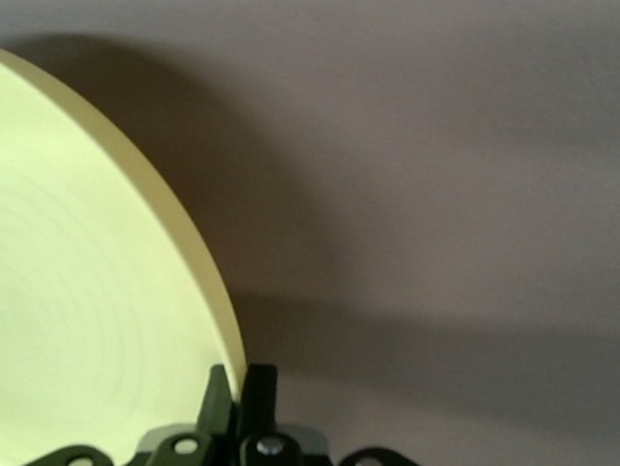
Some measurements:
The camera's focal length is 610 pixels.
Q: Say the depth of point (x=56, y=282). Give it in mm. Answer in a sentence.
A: Along the camera's viewing axis, point (x=56, y=282) is 180 mm out.
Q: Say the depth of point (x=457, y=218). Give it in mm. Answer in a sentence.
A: Along the camera's viewing axis, point (x=457, y=218) is 167 mm out.
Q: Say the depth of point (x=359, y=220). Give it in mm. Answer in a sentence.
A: Along the camera's viewing axis, point (x=359, y=220) is 173 mm out.
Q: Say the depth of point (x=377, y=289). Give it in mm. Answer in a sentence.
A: Along the camera's viewing axis, point (x=377, y=289) is 181 mm out.
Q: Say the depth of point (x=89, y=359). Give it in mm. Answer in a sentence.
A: Along the camera's viewing axis, point (x=89, y=359) is 188 mm out.
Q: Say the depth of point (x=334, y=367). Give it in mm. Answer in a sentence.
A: Along the camera's viewing axis, point (x=334, y=367) is 195 mm out.
